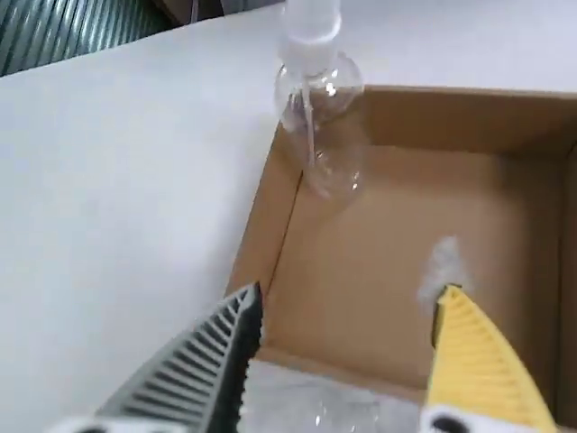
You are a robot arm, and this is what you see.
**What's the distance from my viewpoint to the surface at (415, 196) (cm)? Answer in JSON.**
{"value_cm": 24.1}

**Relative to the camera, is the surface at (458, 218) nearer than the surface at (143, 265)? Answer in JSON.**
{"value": true}

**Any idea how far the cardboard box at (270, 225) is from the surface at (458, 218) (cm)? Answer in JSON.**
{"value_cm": 10.6}

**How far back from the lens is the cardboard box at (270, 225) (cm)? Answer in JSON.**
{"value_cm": 23.7}

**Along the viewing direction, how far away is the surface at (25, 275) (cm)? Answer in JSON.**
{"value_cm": 28.2}

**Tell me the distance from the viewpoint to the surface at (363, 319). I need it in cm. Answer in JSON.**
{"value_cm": 22.1}

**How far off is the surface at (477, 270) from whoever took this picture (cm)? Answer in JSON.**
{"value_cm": 21.6}

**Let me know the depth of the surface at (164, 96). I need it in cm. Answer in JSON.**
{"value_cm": 32.0}

